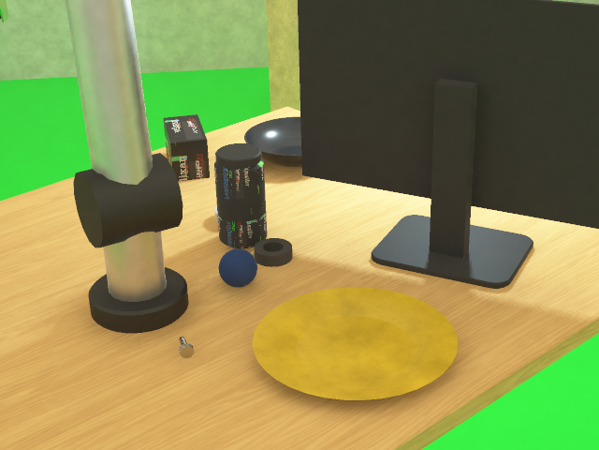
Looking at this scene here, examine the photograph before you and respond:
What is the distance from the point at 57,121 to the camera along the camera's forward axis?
424.2 centimetres

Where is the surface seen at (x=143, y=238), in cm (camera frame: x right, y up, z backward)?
(-21.0, -1.8, -137.2)

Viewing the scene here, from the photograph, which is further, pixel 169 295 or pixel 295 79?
pixel 295 79

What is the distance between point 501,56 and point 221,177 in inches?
17.95

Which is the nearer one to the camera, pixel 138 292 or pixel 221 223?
pixel 138 292

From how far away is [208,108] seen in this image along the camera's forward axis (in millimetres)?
4335

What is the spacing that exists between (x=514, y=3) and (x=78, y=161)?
8.920ft

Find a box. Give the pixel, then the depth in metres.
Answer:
[186, 147], 1.831 metres

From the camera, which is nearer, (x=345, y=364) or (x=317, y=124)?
(x=345, y=364)

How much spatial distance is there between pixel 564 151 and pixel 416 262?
274 mm

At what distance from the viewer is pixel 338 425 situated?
1.210 meters

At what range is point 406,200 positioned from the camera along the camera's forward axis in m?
1.759

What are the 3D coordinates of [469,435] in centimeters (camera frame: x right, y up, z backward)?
(39.0, -48.2, -234.1)

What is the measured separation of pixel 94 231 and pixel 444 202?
1.695ft

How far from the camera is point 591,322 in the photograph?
1398mm

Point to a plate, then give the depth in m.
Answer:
[355,343], 1.358 m

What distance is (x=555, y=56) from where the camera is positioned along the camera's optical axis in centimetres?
138.0

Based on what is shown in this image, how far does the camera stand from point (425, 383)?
4.100ft

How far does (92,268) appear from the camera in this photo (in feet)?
5.153
